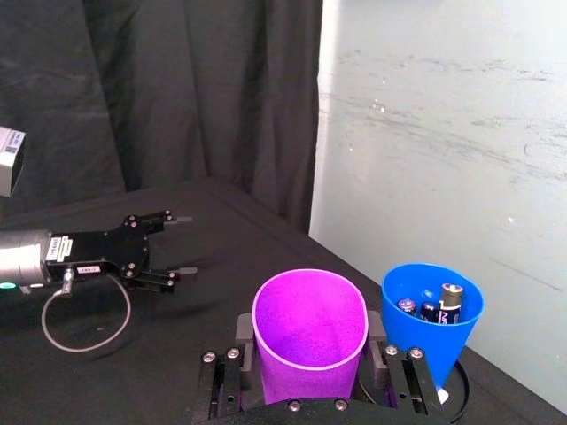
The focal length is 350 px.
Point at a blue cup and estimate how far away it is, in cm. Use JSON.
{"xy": [418, 281], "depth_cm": 26.3}
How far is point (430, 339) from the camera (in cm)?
21.1
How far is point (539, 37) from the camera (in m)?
0.528
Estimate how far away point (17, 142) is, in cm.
27.5
